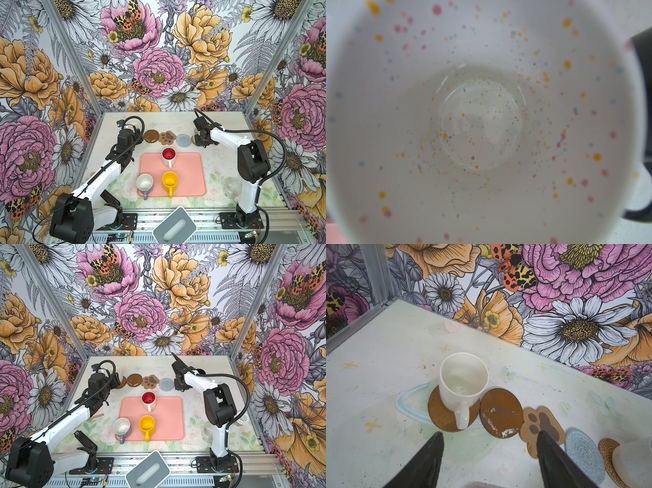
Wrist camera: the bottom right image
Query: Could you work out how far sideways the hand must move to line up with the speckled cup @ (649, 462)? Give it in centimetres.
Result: 31.7 centimetres right
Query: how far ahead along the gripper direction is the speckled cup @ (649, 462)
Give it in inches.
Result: 3.8 inches
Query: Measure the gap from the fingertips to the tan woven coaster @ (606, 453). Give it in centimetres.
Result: 43.5 centimetres
